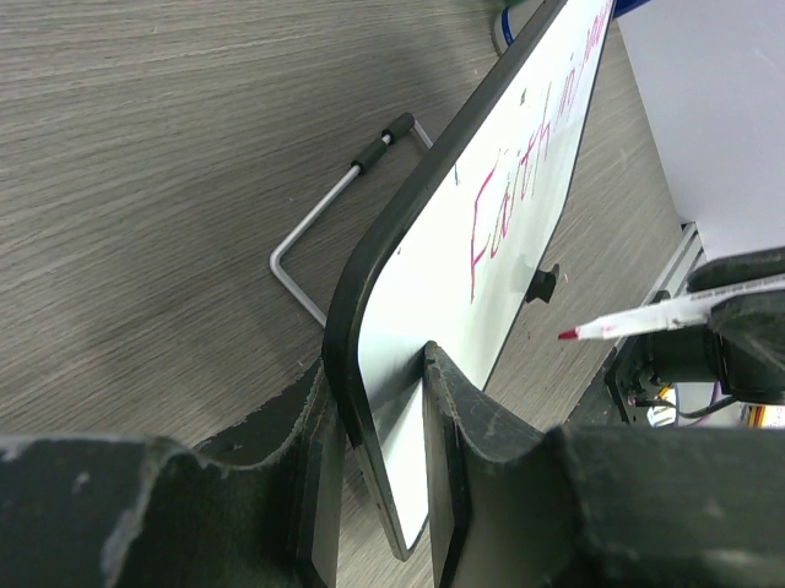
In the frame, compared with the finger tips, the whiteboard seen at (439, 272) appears higher.
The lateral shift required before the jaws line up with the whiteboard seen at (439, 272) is 0.016 m to the right.
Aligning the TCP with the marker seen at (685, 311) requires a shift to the right.
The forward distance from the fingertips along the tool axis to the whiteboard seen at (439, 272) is 0.009 m.
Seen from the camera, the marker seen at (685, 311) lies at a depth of 0.157 m.
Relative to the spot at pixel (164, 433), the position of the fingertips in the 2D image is higher.
